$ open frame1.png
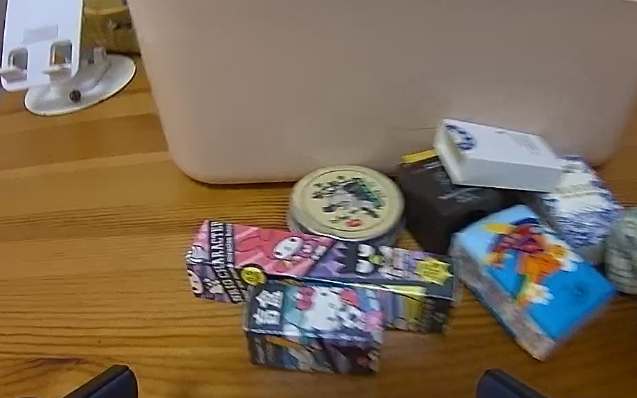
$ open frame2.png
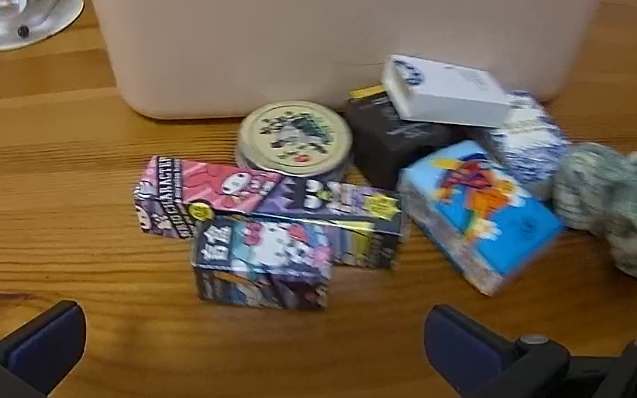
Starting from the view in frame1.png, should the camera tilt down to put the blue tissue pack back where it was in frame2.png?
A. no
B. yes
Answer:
B. yes
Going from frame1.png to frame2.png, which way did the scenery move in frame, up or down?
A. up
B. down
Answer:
A. up
